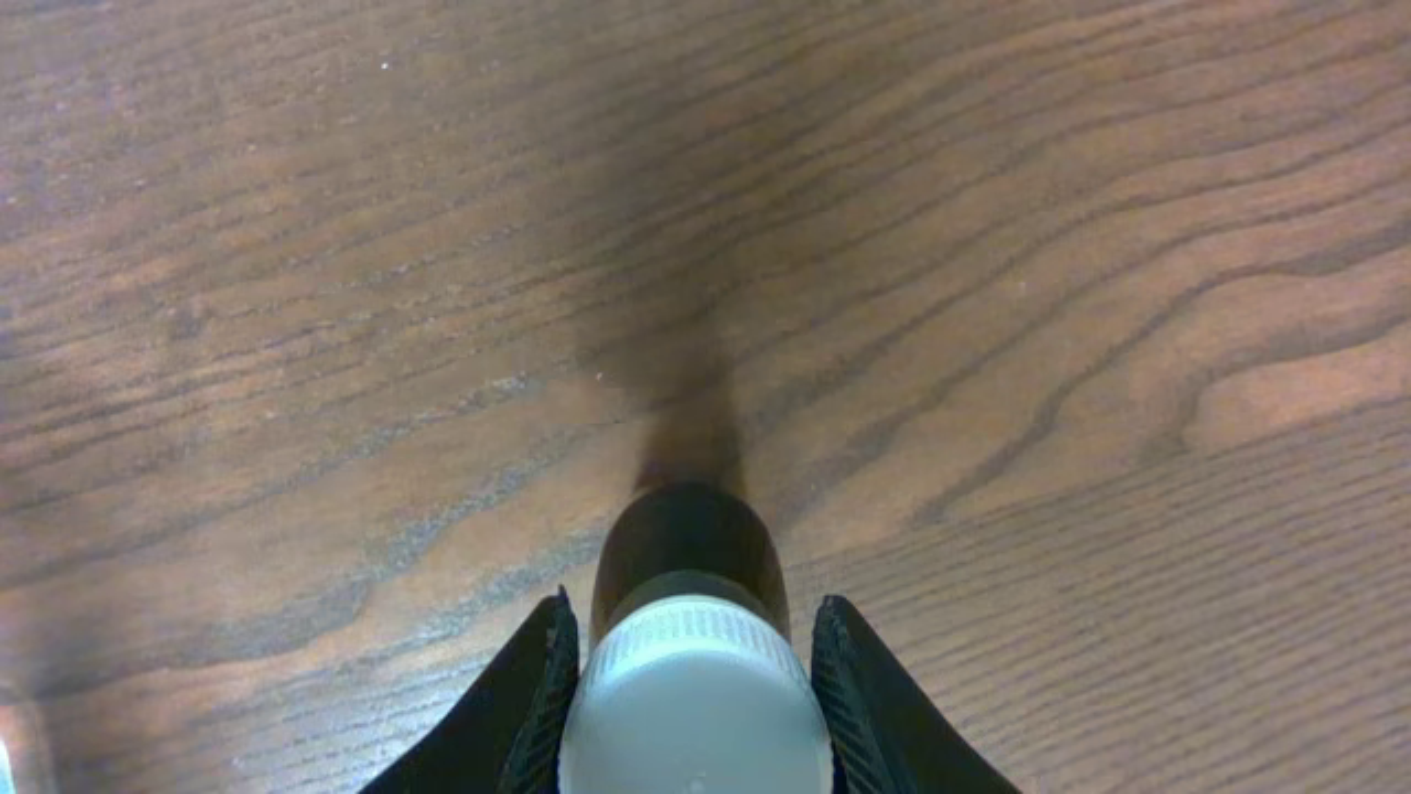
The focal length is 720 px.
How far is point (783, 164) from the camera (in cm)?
19.2
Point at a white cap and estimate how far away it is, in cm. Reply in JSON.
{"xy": [693, 715], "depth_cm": 7.2}
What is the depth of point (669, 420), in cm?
18.8
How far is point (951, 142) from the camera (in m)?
0.195
